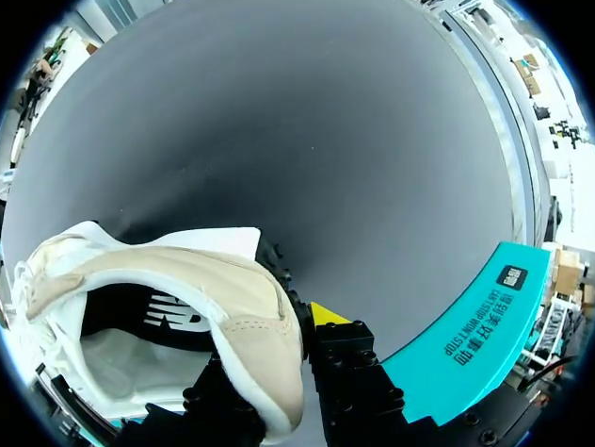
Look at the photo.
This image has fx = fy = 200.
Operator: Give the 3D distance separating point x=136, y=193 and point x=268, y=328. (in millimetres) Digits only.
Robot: 172
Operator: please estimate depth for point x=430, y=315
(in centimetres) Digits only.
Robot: 20.9
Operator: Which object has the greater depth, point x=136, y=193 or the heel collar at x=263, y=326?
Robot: point x=136, y=193
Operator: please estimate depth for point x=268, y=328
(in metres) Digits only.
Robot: 0.066
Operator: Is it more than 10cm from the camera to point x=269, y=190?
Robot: Yes
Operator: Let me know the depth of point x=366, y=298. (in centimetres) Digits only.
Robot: 18.6
